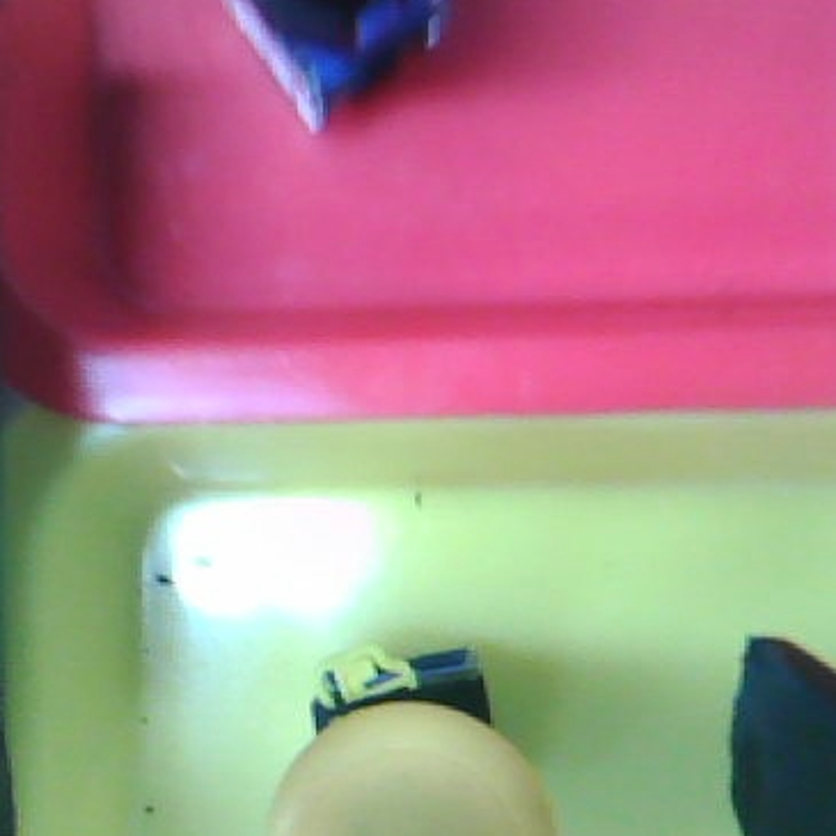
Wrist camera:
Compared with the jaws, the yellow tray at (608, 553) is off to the right.
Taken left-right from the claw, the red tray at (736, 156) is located 2.7 inches right.
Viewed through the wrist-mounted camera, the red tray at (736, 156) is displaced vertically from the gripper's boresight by 1.8 inches up.
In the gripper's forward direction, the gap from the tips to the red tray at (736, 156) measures 4.8 inches.
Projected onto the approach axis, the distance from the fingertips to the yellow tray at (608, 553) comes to 3.7 inches.
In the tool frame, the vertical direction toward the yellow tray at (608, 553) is down.
